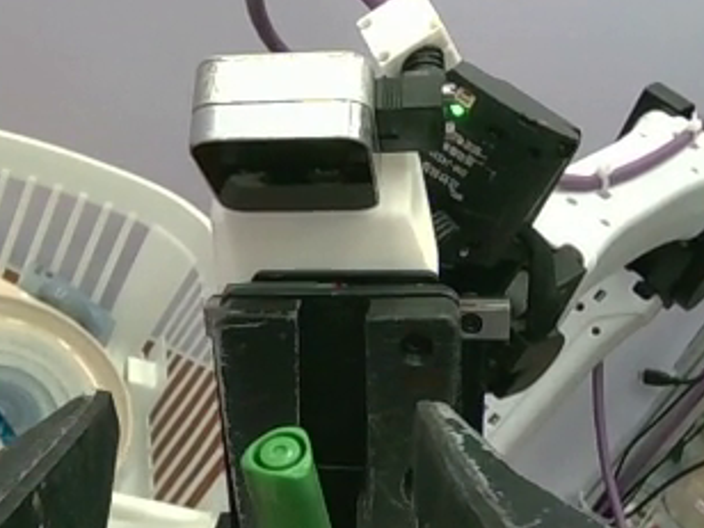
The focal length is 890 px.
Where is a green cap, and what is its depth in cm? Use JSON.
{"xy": [277, 467], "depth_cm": 15.0}
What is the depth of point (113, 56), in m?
0.82
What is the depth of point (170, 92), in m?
0.83
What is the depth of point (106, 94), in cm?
83.9
